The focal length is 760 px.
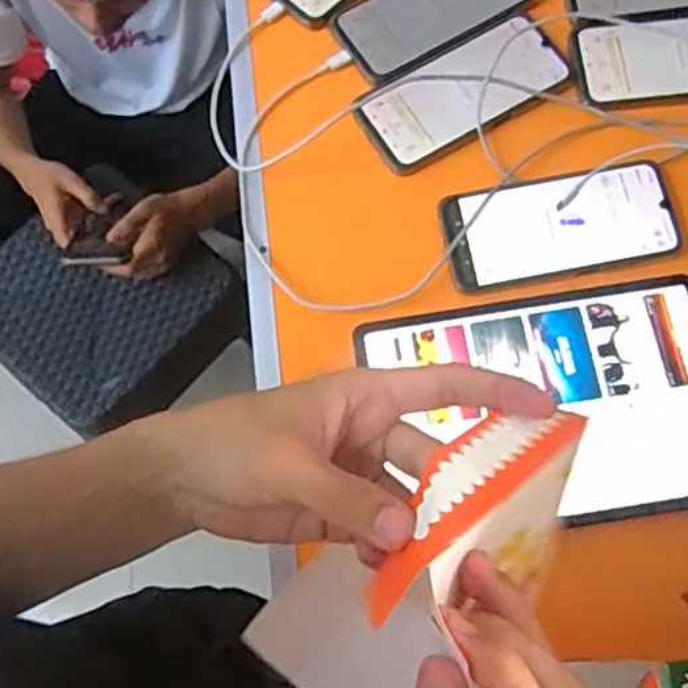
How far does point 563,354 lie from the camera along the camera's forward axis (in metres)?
0.53

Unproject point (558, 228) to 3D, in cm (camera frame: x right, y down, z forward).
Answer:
(15.9, -8.6, 55.5)

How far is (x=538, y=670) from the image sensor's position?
233 millimetres

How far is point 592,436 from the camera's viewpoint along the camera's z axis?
0.51 metres

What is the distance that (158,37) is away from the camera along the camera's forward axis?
1098 mm

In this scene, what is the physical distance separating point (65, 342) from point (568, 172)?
67.3 cm

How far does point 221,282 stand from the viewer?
97.8cm

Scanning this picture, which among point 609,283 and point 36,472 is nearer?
point 36,472

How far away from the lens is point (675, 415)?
0.51 metres

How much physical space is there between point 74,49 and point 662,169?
0.90 m

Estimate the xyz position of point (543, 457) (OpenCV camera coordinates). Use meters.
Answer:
(0.077, 0.044, 0.290)

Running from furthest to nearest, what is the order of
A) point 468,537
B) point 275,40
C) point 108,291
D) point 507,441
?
point 108,291 → point 275,40 → point 507,441 → point 468,537

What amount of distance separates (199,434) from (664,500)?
324mm

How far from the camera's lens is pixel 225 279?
97.7cm

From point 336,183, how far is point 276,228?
58 mm

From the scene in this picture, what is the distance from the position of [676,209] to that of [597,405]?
0.538ft

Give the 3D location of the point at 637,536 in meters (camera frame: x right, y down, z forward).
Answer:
(0.192, 0.126, 0.487)

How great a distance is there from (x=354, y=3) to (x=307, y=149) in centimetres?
15.2

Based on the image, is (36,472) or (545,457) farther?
(36,472)

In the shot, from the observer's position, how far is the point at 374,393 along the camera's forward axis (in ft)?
1.02

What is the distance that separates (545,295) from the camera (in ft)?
1.78

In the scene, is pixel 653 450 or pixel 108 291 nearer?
pixel 653 450

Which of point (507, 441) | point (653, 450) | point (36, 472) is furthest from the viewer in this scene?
point (653, 450)
